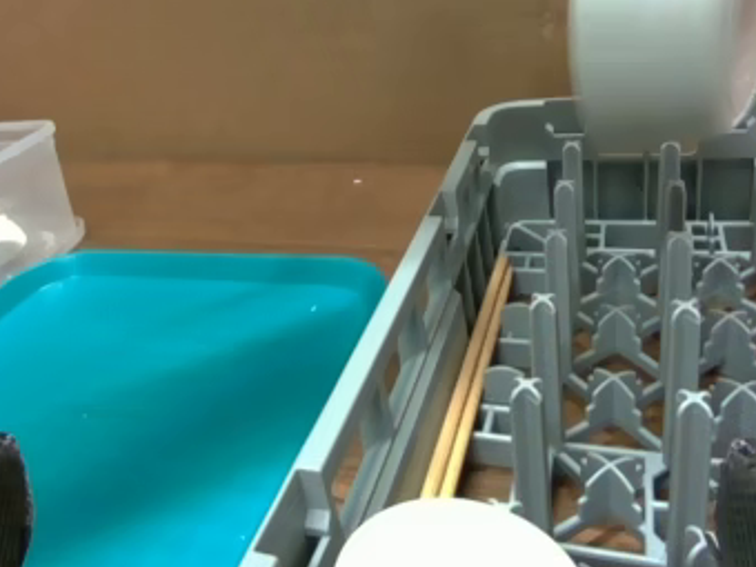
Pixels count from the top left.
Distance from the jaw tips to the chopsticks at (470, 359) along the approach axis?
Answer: I'd say 21.9cm.
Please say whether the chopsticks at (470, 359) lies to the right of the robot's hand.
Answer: yes
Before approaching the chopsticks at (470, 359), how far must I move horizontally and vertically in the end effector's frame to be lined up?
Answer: Shift 4.8cm to the right and 14.1cm down.
